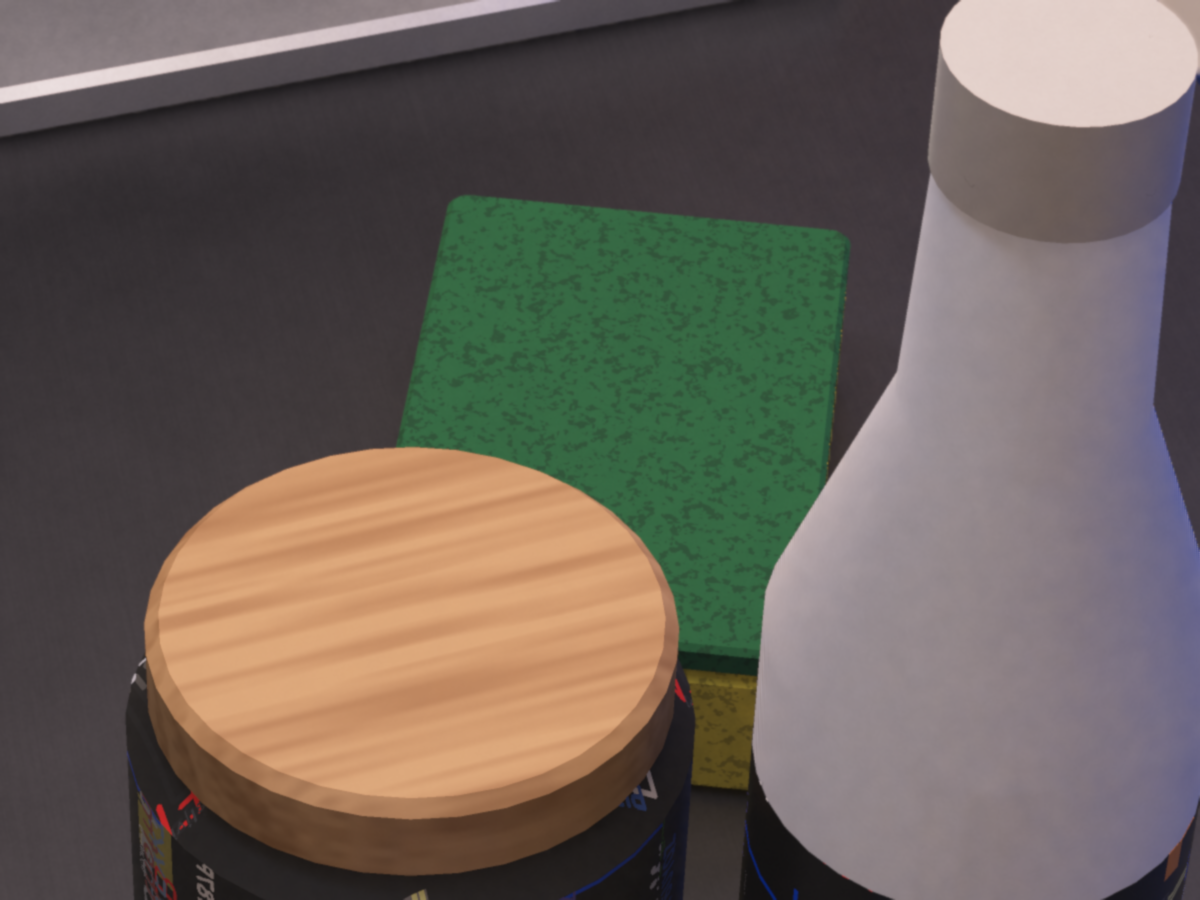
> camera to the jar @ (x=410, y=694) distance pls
Looks like 61.9 centimetres.
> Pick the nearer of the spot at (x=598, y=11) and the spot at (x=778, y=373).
Closer: the spot at (x=778, y=373)
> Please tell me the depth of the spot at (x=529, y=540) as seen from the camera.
Roughly 64.3 centimetres from the viewpoint.
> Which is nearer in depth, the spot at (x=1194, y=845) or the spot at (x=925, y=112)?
The spot at (x=1194, y=845) is nearer.
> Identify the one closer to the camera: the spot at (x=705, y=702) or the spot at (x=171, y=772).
It's the spot at (x=171, y=772).
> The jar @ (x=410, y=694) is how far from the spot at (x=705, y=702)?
12.8 centimetres or so.
